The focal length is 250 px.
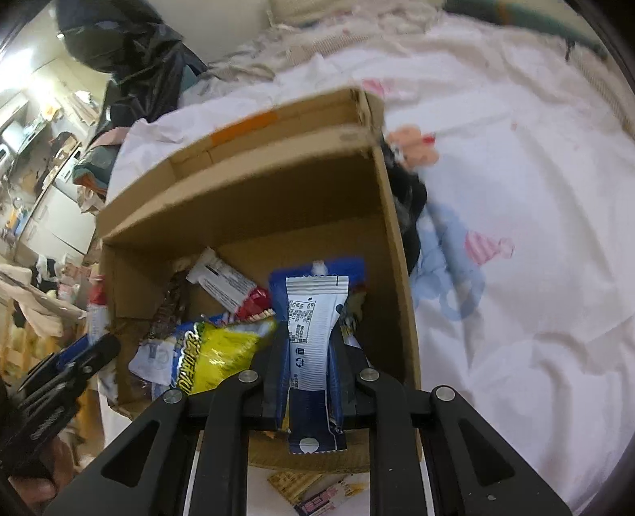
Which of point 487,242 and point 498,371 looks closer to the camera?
point 498,371

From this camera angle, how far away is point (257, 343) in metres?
0.159

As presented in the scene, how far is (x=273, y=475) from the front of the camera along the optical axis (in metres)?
0.164

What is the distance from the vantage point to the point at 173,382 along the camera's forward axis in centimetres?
17.9

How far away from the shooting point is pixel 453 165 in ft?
0.824

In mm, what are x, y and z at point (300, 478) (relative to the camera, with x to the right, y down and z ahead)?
(-12, 179, 143)

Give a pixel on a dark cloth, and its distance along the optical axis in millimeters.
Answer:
[403, 195], 236 millimeters

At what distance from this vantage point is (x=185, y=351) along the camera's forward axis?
0.632ft

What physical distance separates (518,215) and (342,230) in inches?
7.44

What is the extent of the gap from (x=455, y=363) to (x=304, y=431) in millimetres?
148

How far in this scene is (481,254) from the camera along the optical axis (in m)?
0.198

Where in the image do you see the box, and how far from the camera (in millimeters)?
(254, 198), 175 millimeters

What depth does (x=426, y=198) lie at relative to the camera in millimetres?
246

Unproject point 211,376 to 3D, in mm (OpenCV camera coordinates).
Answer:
(-73, 82, 147)

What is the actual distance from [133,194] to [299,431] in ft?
1.040

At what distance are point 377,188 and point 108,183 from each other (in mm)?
567

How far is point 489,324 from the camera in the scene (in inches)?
6.74

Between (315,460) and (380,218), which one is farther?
(380,218)

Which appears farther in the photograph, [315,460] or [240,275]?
[240,275]
